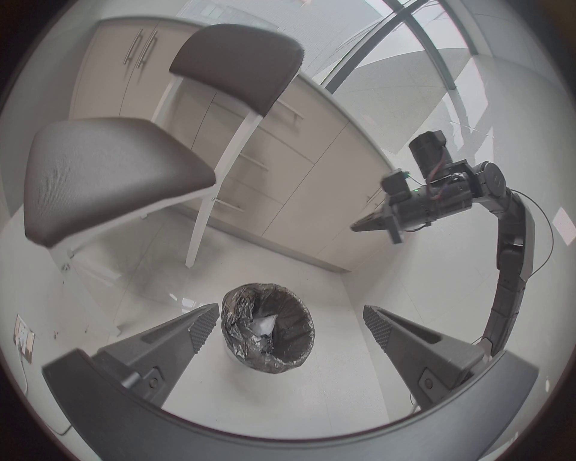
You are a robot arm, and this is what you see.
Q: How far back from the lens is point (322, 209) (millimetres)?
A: Estimated at 750 millimetres.
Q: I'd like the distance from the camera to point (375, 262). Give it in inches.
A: 40.3 inches.
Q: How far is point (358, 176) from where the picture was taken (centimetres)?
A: Approximately 64.9 centimetres.
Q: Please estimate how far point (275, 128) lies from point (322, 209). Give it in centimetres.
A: Straight line: 42.4 centimetres.
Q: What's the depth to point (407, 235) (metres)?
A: 0.874 metres or so.
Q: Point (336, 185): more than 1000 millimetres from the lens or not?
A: no
